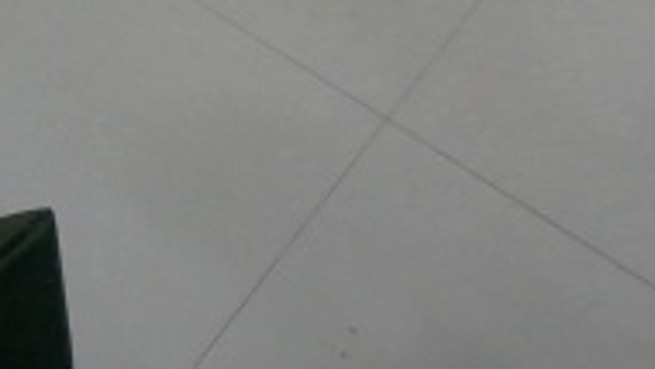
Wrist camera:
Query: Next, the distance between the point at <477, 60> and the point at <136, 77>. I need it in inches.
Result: About 3.4 inches
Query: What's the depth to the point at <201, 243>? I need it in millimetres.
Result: About 178 millimetres
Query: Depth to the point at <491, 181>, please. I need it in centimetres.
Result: About 17.2 centimetres
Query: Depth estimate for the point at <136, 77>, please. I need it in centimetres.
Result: About 19.6 centimetres
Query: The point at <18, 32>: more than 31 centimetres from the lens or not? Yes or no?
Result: No
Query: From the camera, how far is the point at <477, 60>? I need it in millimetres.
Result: About 183 millimetres
